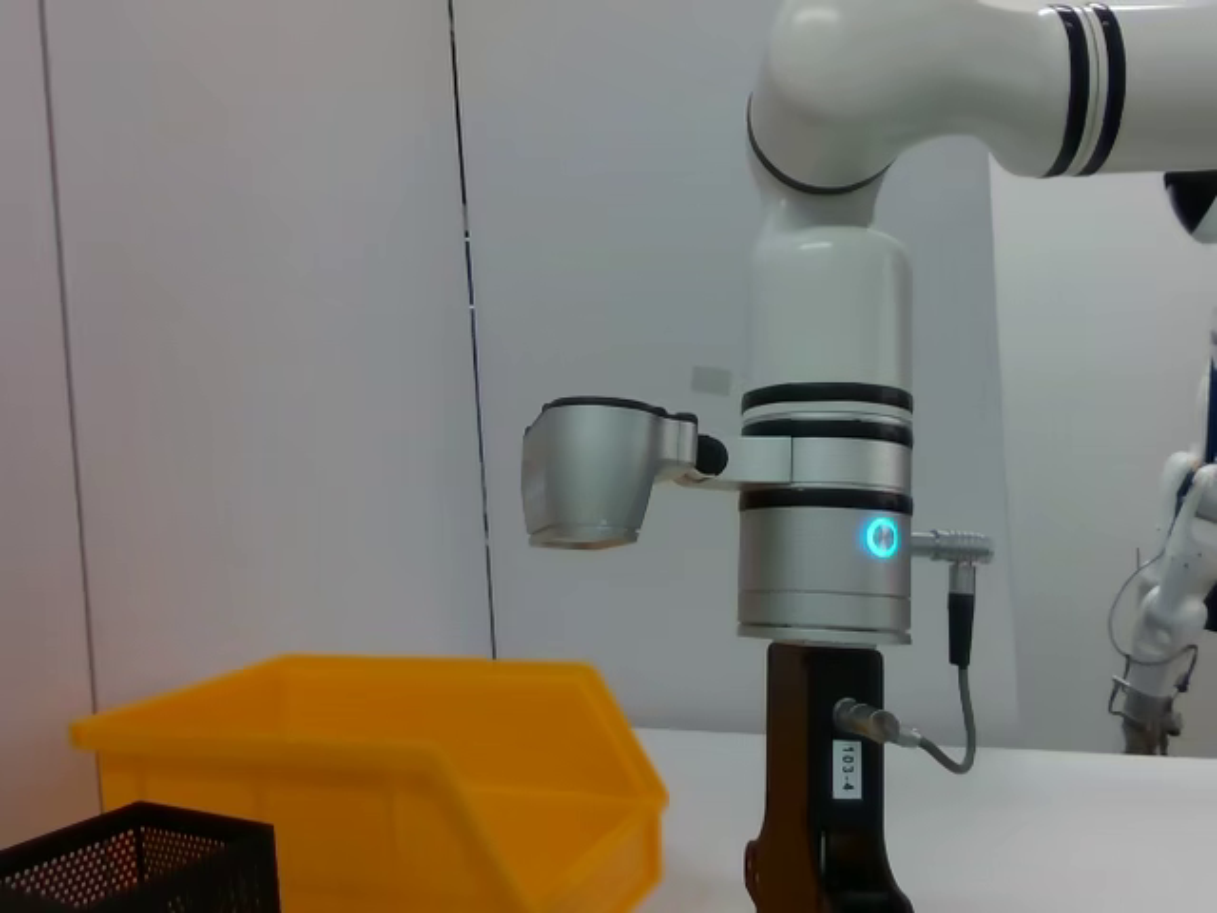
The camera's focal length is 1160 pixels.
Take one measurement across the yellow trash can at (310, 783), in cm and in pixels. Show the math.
Actual size ≈ 23.9 cm
Opposite edges: (101, 783), (662, 783)
Size in the image = 662 - 101 = 561 px
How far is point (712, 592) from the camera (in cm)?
86.8
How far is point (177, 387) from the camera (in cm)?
64.1
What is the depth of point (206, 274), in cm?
66.9
